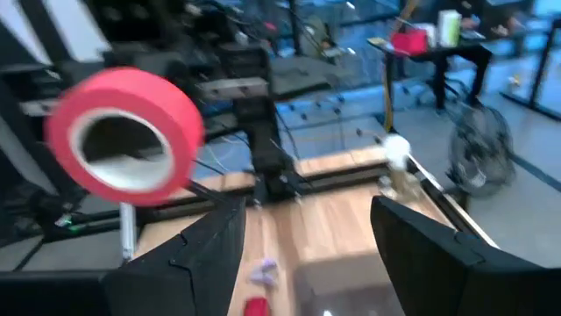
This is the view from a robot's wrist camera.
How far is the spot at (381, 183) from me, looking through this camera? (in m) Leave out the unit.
0.73

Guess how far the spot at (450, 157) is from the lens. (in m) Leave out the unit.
1.67

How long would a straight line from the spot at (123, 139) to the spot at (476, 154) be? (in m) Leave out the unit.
1.96

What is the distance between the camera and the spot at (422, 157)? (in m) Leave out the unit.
2.26

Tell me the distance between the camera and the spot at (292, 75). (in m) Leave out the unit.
1.30

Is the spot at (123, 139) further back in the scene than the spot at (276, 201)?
No.

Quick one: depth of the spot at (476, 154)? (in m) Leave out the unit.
1.68

